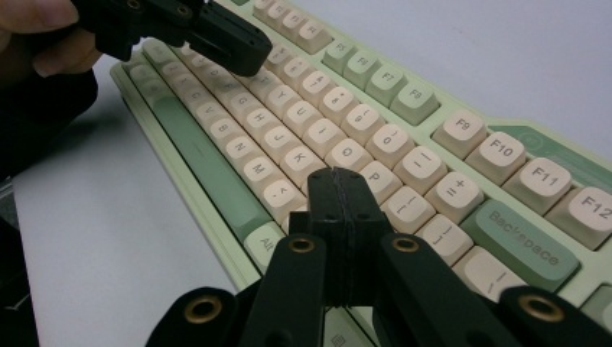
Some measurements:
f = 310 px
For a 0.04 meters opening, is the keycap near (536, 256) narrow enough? Yep
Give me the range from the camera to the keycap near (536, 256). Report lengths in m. 0.111 meters
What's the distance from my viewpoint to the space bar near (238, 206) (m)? 0.146 meters
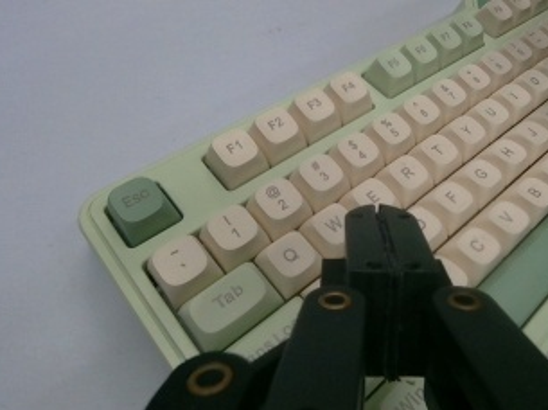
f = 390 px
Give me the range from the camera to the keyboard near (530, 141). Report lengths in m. 0.161 meters
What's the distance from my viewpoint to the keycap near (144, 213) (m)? 0.122 meters
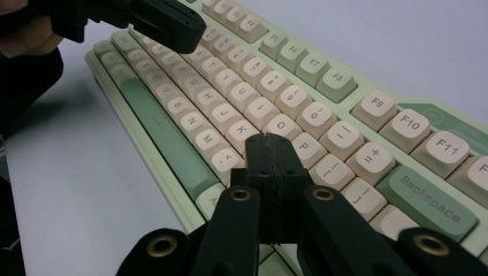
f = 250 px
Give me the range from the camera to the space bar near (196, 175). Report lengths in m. 0.138 meters
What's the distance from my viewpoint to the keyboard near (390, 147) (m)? 0.132 meters
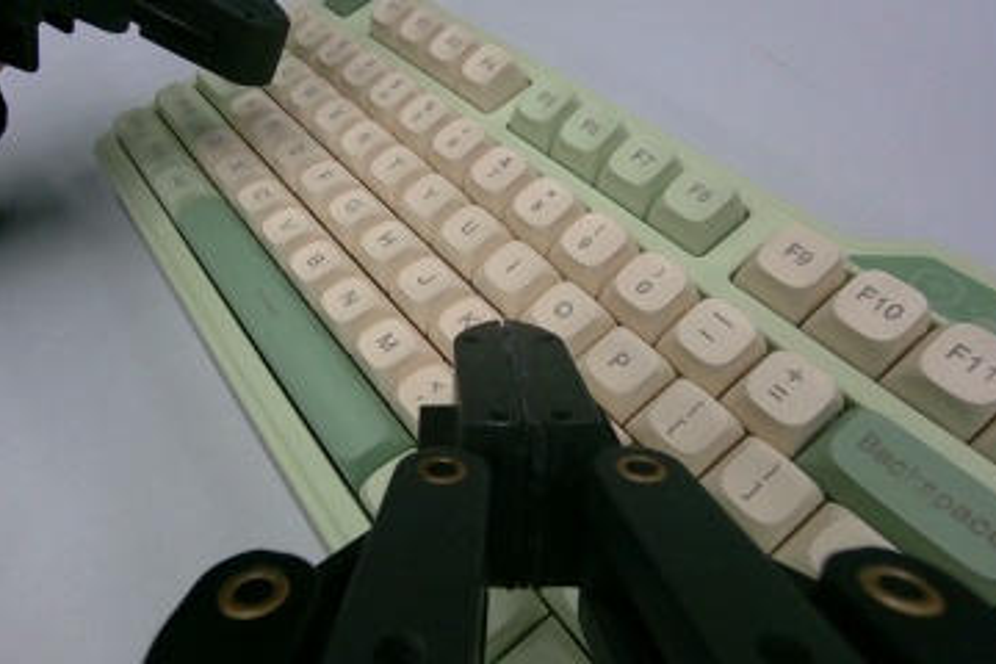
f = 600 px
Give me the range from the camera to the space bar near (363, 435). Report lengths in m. 0.138 meters
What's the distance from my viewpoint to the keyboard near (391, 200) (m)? 0.188 meters
